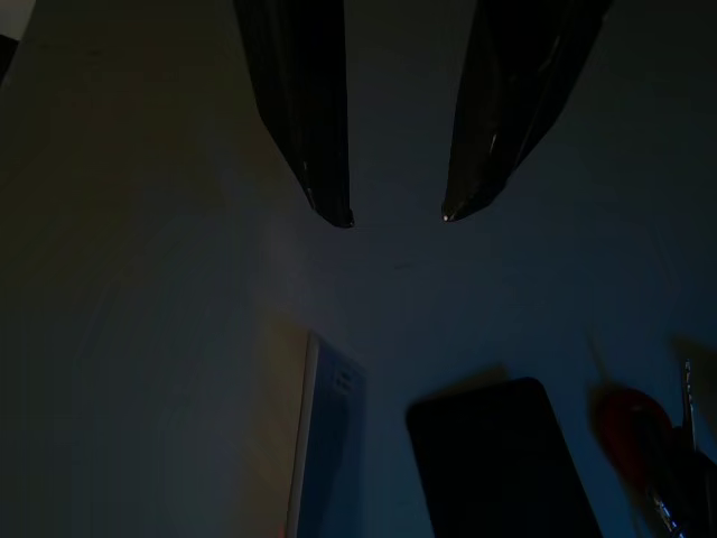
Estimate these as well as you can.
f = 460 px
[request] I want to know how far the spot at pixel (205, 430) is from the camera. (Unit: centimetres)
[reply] 6.5
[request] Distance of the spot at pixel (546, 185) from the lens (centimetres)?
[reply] 8.3
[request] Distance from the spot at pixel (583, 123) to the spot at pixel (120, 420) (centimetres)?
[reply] 9.6
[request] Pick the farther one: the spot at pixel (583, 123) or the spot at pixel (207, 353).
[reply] spot at pixel (583, 123)
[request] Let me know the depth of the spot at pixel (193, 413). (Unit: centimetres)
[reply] 6.5
